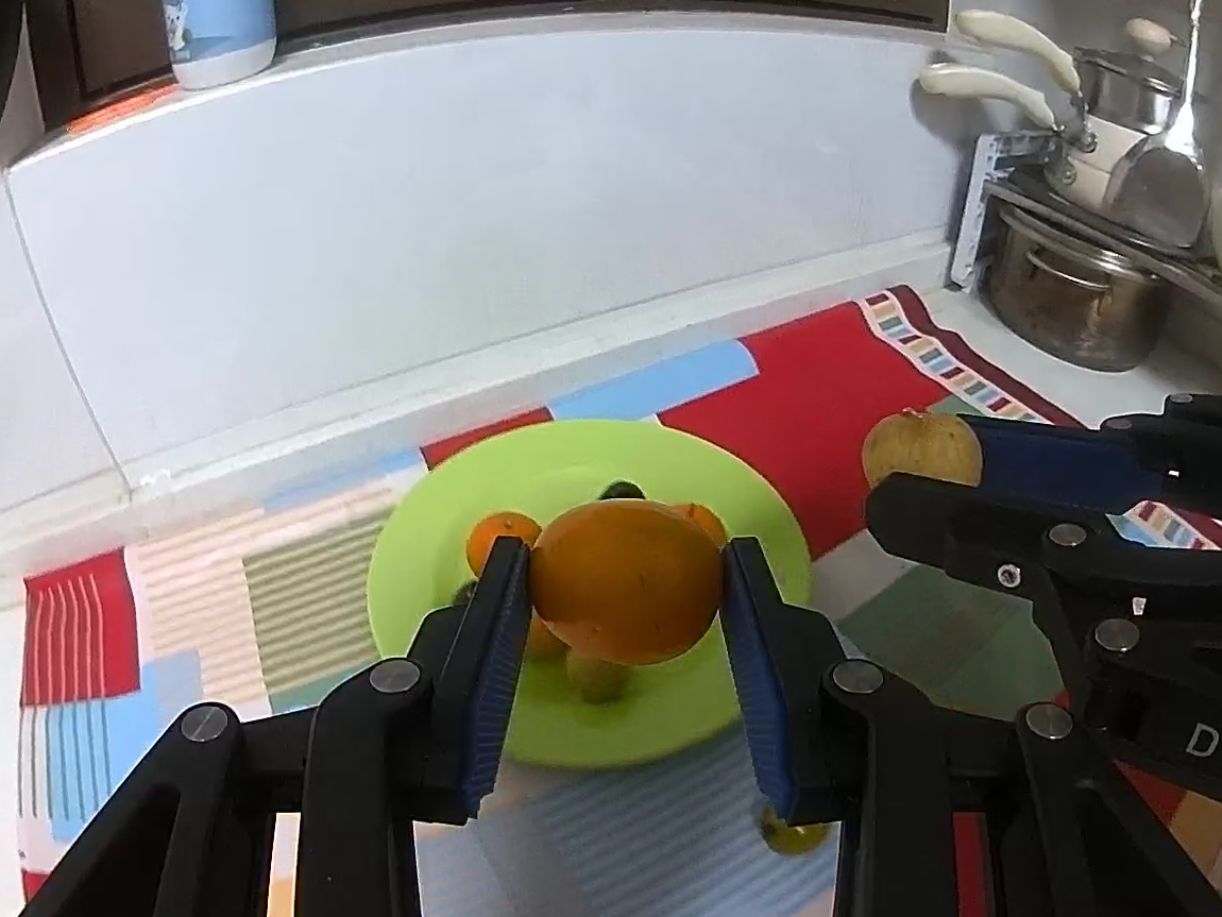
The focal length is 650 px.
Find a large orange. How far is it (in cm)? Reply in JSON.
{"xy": [623, 576], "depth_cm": 10.6}
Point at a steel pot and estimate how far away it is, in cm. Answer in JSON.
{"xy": [1113, 303], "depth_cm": 44.3}
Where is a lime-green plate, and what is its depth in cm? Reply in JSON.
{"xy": [540, 471], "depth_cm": 37.5}
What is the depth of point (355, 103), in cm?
28.4
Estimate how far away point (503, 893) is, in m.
0.192
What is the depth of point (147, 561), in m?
0.299
